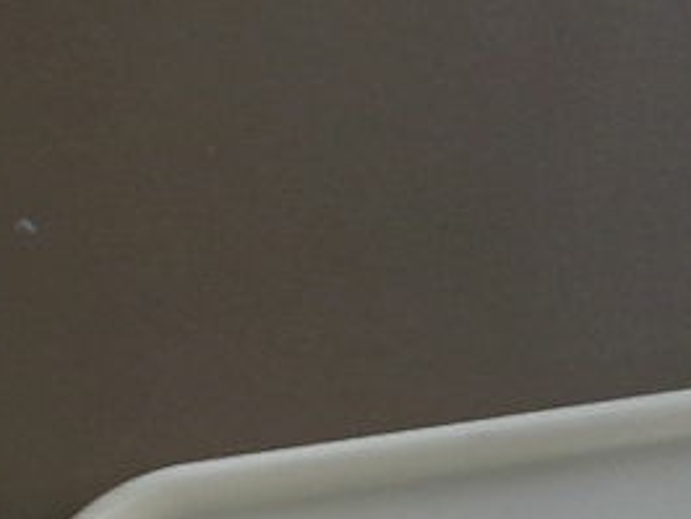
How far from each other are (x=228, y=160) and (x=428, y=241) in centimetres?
3.7

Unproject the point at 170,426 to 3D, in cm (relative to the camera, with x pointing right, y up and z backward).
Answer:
(-2.9, -2.8, -20.1)

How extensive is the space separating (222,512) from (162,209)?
0.05 metres

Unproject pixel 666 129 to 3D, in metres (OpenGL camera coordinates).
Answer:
(0.053, 0.021, -0.216)

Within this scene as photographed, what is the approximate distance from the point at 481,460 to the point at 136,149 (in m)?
0.08

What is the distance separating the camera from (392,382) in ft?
0.68

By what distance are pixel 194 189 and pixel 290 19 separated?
1.29 inches

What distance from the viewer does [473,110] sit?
0.697 ft

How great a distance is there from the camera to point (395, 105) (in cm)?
21.1

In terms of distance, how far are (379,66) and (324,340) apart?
0.154 feet

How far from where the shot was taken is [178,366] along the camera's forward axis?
7.96 inches

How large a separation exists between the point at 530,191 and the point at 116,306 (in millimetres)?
73

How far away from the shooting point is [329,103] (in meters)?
0.21

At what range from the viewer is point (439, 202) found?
0.690 feet

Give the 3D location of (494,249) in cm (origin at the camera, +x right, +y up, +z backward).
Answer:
(2.5, 0.1, -21.1)

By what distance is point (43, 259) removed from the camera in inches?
7.90

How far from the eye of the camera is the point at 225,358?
20.3 centimetres

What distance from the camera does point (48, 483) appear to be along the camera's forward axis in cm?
19.8
